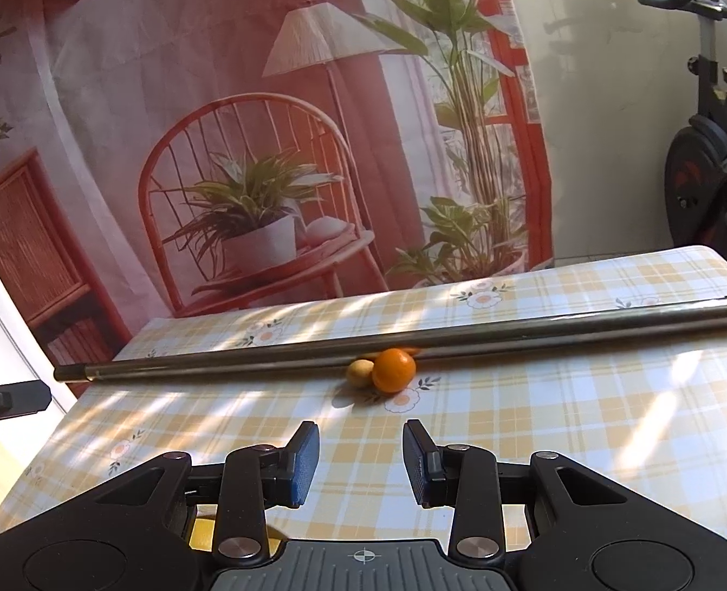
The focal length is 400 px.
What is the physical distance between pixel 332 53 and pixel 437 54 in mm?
218

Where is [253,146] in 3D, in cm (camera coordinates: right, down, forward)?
(-18.9, -26.2, 65.4)

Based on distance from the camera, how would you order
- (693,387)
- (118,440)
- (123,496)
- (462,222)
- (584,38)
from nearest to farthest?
(123,496) < (693,387) < (118,440) < (462,222) < (584,38)

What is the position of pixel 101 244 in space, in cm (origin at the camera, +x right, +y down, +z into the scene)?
(-46.7, -10.2, 61.1)

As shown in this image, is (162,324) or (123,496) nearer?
(123,496)

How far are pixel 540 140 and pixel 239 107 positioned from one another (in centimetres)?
66.9

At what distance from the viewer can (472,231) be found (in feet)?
2.88

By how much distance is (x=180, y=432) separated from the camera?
37.0cm

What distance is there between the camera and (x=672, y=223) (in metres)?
0.98

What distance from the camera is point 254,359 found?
1.347ft

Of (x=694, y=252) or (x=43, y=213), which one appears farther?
(x=43, y=213)

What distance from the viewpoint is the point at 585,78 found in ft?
3.29

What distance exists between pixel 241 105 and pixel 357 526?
2.122ft

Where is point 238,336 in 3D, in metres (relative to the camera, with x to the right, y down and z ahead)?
(-0.163, 0.052, 0.510)

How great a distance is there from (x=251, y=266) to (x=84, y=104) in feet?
1.46

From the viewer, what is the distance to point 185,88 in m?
0.57

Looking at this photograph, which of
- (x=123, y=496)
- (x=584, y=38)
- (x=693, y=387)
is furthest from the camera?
(x=584, y=38)

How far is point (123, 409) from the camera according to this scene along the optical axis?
1.427 feet

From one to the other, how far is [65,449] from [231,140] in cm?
54.6

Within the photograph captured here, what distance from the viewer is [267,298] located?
2.509 feet

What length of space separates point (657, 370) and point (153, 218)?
741 mm

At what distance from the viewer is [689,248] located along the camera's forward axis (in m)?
0.39

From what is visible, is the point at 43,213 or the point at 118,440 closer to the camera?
the point at 118,440
